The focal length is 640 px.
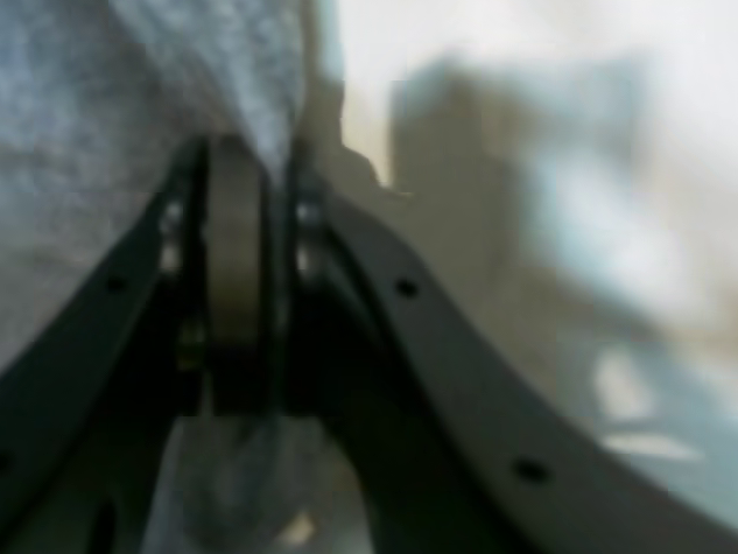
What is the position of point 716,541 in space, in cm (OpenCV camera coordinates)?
(2.7, 2.1, 5.7)

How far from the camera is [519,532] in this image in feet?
0.181

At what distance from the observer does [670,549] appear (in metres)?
0.056

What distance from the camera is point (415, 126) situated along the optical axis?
5.07 inches

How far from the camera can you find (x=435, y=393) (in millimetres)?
67

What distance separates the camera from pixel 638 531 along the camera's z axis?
0.057 metres

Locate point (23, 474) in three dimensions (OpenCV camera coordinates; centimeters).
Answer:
(-3.0, 1.7, 5.2)

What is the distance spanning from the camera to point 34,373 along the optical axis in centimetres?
6.4

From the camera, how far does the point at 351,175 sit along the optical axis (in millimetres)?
134

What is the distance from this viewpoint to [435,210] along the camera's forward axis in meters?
0.134

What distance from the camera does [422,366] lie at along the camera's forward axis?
0.071m
